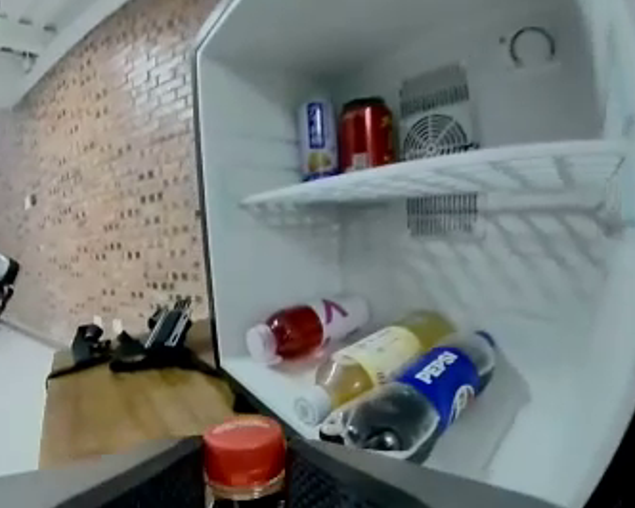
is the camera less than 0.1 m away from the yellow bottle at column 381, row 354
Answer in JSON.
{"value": false}
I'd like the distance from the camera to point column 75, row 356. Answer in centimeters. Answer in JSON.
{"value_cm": 42.8}
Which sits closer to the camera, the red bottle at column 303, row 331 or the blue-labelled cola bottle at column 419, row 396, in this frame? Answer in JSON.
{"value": "blue-labelled cola bottle"}
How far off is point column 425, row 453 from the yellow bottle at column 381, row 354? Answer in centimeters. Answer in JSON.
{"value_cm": 9.9}
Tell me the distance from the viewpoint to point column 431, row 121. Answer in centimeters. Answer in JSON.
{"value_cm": 32.6}
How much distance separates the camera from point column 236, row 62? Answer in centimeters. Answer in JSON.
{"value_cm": 33.6}
